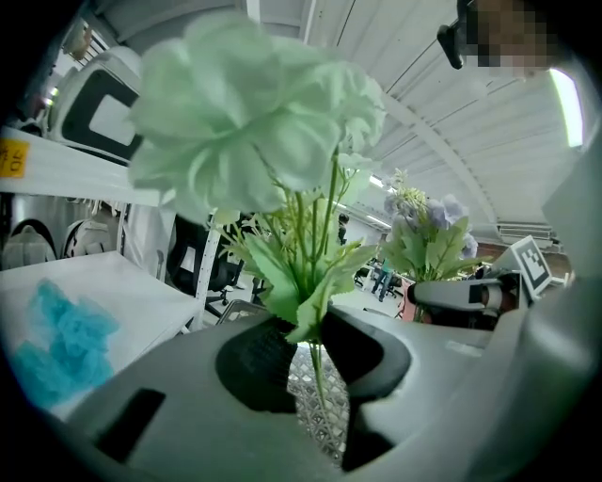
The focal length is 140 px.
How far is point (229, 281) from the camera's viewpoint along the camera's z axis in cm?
99.7

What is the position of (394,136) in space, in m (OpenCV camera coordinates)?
(1.363, -1.563, 1.669)

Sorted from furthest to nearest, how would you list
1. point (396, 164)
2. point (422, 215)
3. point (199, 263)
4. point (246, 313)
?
1. point (396, 164)
2. point (199, 263)
3. point (246, 313)
4. point (422, 215)

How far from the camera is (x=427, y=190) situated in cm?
249.8

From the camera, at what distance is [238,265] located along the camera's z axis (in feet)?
3.632

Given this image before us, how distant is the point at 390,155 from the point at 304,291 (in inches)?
117.43

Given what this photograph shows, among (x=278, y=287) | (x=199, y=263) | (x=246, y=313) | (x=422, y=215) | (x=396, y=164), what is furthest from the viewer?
(x=396, y=164)

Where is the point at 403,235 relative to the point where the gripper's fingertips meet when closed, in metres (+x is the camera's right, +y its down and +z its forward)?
(0.125, -0.058, 0.060)

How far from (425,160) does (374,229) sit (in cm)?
263.4

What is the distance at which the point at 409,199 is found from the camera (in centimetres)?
17.9

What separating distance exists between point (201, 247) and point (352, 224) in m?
3.977

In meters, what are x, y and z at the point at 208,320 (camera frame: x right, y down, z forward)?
(-0.852, 0.717, 1.014)

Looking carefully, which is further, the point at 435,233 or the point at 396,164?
the point at 396,164

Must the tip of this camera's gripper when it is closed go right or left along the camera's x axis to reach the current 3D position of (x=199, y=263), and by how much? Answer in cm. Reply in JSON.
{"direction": "left", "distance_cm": 66.9}

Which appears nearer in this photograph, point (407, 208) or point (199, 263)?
point (407, 208)

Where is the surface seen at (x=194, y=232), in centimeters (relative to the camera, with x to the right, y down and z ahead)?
(-70.2, -4.2, 76.9)

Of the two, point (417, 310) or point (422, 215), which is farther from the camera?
point (422, 215)

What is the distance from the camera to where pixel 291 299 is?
0.092m

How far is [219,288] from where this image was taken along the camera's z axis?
89.3 centimetres

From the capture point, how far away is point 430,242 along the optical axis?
146 millimetres

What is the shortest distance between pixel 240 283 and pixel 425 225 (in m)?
1.979

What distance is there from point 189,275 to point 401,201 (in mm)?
1109

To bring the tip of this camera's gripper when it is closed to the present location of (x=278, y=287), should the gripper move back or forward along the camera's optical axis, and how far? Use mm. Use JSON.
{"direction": "back", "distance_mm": 19}

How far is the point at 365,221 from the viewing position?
13.691 ft

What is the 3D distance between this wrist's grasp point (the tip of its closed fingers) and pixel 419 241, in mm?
161

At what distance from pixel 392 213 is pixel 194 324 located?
2.780 feet

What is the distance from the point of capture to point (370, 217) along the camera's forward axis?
414.1 cm
